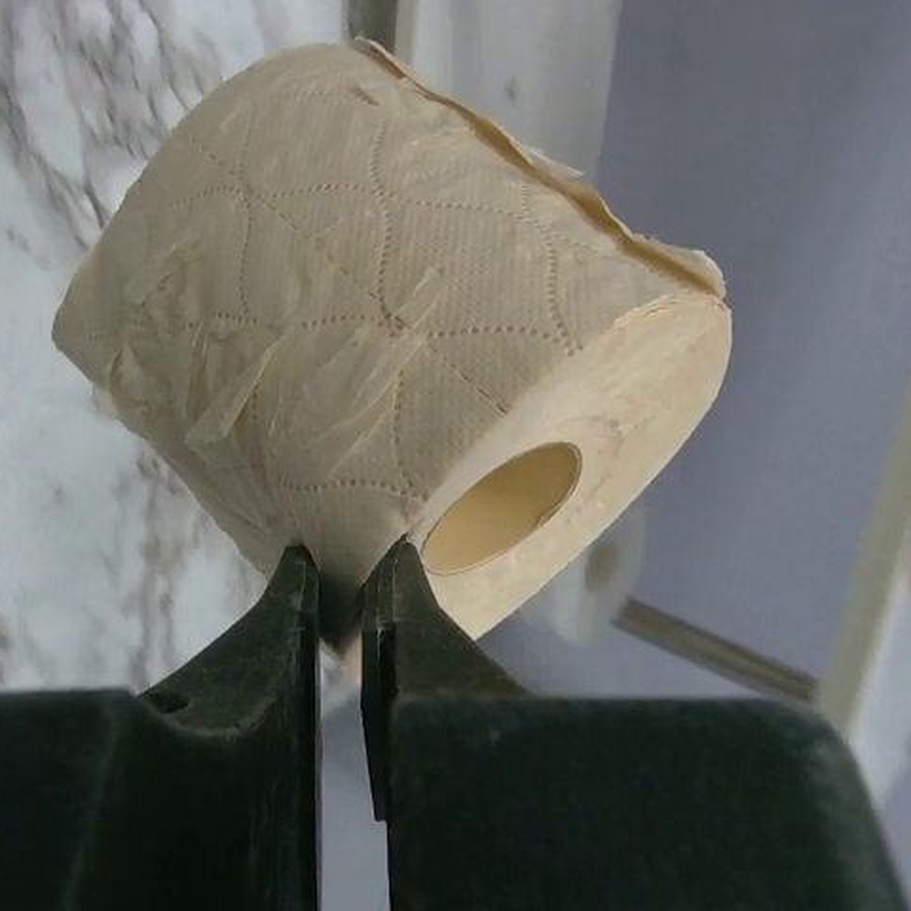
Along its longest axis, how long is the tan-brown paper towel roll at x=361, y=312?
5.2 inches
